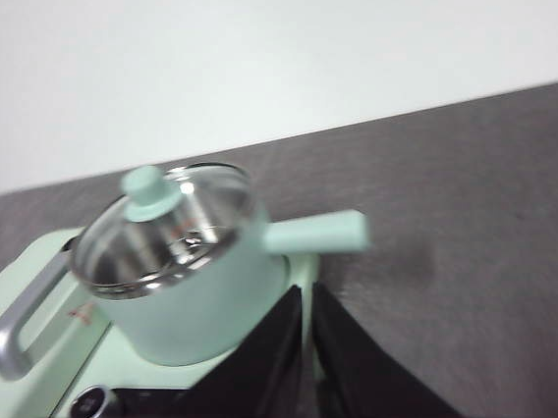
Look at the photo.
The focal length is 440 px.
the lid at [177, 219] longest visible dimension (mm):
151
